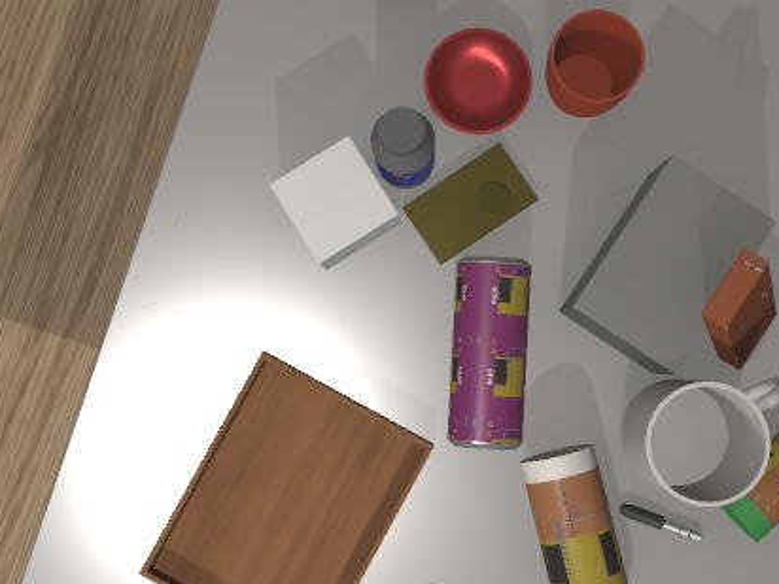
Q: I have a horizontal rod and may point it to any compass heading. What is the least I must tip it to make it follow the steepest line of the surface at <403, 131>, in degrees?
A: Approximately 0°
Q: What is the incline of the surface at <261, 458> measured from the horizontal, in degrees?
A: Approximately 0°
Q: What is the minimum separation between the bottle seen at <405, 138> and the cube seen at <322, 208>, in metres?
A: Approximately 0.007 m
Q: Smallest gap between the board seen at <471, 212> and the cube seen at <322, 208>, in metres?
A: Approximately 0.007 m
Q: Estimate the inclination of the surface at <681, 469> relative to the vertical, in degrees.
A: Approximately 90°
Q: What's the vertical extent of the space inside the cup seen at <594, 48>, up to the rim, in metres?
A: Approximately 0.088 m
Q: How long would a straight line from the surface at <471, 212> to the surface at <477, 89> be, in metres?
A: Approximately 0.092 m
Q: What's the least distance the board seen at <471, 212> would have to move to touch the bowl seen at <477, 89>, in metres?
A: Approximately 0.011 m
